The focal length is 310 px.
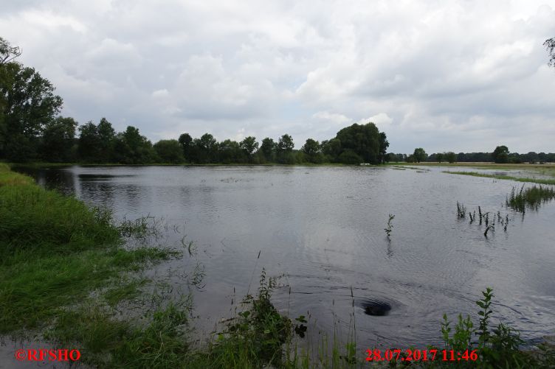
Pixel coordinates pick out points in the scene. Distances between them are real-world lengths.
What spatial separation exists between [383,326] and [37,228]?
1194 centimetres

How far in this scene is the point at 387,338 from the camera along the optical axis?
22.4 ft

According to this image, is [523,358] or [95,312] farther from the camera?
[95,312]

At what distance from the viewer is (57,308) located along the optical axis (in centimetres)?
678

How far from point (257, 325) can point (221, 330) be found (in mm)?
889

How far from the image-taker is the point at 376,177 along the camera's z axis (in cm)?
6297

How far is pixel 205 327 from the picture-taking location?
22.4 feet

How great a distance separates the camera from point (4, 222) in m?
10.6

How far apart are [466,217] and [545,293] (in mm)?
12496

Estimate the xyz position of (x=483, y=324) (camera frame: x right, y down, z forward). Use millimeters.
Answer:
(3498, 2387, 5289)

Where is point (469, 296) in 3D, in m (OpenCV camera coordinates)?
(5.65, 3.31, 9.16)

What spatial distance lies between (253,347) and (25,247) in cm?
938

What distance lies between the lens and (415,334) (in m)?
7.09

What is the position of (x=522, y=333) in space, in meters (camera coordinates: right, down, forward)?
(5.67, 3.45, 7.20)

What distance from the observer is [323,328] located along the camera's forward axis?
710cm

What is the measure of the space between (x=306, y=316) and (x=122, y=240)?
958cm

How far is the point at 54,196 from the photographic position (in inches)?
690

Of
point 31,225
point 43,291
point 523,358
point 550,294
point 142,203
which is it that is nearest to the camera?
point 523,358

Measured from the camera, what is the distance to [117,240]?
13312mm

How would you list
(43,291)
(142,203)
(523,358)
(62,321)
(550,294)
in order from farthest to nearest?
1. (142,203)
2. (550,294)
3. (43,291)
4. (62,321)
5. (523,358)

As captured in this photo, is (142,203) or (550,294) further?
(142,203)

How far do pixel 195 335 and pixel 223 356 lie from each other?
166 cm

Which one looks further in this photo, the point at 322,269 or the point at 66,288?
the point at 322,269
